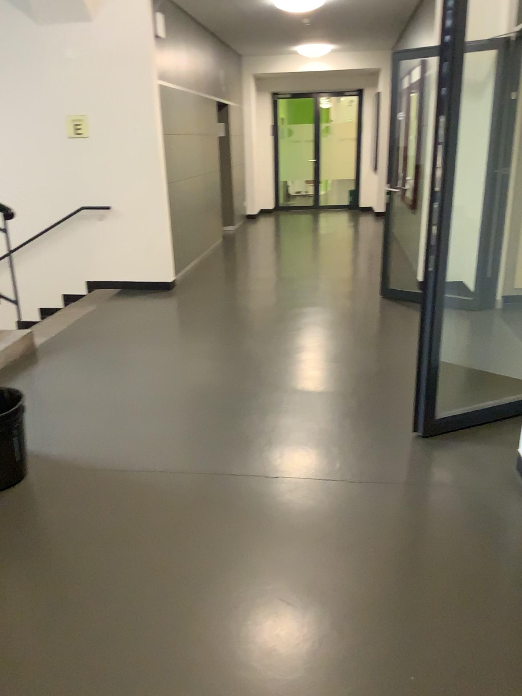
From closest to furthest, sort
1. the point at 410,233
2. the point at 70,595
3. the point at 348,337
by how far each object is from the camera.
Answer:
the point at 70,595, the point at 410,233, the point at 348,337

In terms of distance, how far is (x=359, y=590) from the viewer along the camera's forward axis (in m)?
2.03

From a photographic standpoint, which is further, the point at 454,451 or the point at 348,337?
the point at 348,337

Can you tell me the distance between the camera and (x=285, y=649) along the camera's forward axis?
180 centimetres

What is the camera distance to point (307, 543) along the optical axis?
227 cm

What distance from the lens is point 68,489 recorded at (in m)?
2.67

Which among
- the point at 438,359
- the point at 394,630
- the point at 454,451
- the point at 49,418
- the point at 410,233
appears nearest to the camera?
the point at 394,630

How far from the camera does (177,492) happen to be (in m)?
2.63

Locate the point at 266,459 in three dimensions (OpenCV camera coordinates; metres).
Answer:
(0.03, 0.59, 2.88)

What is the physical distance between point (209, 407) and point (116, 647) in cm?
173

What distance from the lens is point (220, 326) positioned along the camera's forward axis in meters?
4.98

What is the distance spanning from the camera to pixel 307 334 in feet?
15.4

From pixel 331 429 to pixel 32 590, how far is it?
168 centimetres

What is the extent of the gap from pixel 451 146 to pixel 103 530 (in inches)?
87.2

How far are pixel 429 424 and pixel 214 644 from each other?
5.48ft

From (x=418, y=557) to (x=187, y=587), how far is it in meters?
0.87

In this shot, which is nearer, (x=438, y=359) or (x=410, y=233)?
(x=438, y=359)

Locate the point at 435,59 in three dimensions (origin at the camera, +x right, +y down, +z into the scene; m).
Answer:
(0.76, -1.21, 2.50)

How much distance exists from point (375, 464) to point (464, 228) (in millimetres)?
1596

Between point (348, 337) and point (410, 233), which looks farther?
point (348, 337)

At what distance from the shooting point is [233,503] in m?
2.54

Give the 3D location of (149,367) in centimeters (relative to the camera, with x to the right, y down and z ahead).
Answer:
(-79, 19, 412)

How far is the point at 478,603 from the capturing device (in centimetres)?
196
